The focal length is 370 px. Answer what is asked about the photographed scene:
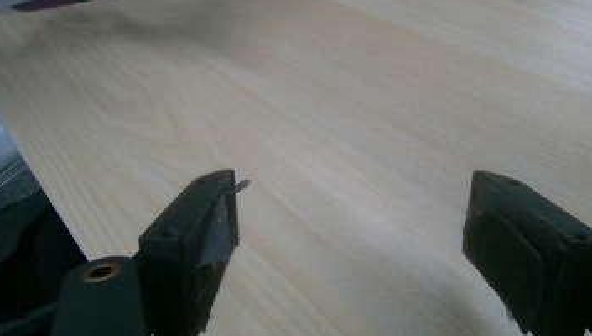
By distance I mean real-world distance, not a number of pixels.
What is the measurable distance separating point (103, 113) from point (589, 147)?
24.1 cm

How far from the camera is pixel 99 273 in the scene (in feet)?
0.22

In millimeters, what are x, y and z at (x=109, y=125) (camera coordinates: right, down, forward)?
(-104, -24, 210)

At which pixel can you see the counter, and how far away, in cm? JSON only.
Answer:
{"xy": [399, 110], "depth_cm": 16.6}

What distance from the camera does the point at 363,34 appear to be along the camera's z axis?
0.20 meters

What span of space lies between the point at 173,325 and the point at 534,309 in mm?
70

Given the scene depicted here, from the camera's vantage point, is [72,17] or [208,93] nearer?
[208,93]

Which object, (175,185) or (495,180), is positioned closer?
(495,180)

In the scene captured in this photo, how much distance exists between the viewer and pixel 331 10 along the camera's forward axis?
21.9 centimetres

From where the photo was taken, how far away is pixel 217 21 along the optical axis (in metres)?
0.24

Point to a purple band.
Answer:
[44,4]

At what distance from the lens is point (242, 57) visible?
0.21 m

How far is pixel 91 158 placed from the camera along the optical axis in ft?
0.65

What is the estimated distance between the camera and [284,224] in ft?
0.49

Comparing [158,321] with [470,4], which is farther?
[470,4]

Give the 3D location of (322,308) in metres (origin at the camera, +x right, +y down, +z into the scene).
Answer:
(0.010, 0.049, 0.127)

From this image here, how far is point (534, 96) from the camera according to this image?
0.500ft

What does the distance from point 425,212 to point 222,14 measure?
18.8 cm

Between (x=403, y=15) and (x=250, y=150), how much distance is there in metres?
0.12
